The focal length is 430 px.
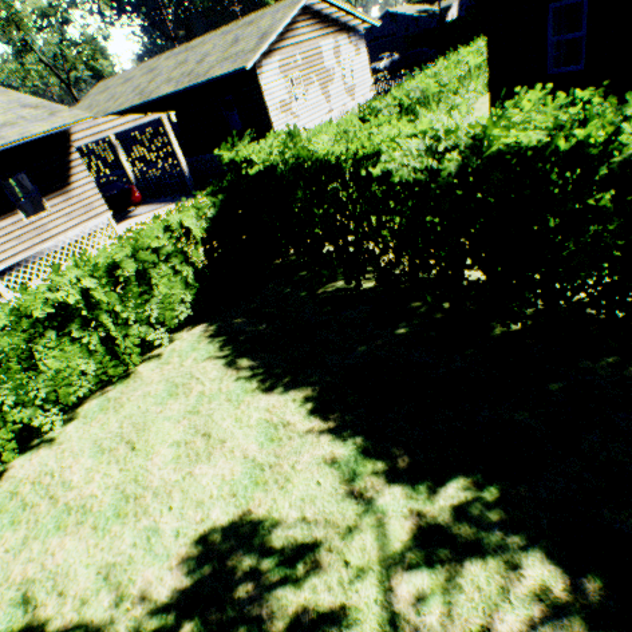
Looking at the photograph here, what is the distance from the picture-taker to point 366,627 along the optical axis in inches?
144

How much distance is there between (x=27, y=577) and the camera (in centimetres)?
508

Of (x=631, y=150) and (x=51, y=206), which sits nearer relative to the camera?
(x=631, y=150)

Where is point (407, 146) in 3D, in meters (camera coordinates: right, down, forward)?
(1.26, -2.31, 6.04)

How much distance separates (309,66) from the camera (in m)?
23.4

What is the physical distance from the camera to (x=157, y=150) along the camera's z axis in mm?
27774

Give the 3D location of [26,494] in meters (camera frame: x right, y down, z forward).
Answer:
(-4.42, 2.74, 6.38)

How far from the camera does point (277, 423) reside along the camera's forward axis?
244 inches

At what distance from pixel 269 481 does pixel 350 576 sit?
5.35ft

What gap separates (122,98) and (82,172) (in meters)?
13.0

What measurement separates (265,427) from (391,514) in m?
2.35

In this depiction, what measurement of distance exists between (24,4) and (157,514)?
200 feet

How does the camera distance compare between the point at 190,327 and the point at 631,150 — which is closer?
the point at 631,150

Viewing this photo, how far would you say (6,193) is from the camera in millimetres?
15365

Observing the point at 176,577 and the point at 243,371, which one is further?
the point at 243,371

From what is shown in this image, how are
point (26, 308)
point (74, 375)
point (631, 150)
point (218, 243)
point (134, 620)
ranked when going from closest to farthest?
point (631, 150), point (134, 620), point (26, 308), point (74, 375), point (218, 243)

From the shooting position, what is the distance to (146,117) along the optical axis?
1923 centimetres

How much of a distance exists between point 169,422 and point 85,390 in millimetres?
1876

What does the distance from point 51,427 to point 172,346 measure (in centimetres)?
268

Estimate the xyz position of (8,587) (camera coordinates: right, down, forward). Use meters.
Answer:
(-3.75, 3.31, 5.04)

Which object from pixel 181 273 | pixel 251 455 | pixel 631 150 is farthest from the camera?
pixel 181 273

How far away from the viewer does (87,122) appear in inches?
682

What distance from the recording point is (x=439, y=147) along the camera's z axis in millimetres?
5550
